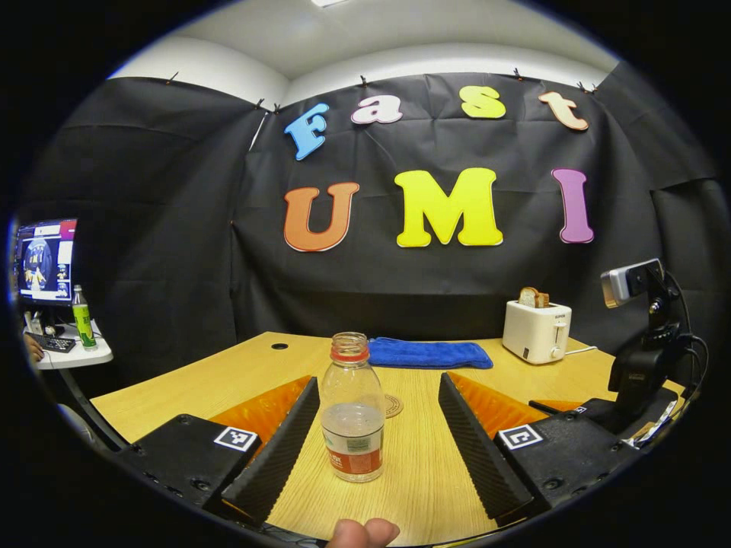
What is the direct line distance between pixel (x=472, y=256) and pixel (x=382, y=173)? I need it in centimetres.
About 44 cm, straight-line.
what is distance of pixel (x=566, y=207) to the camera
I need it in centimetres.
Somewhere near 53 cm.
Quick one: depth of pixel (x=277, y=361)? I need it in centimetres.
Looks like 56 cm.
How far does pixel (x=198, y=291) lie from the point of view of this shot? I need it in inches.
Around 29 in.
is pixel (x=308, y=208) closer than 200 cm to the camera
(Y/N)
Y.
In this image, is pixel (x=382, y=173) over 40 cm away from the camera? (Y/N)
Y.
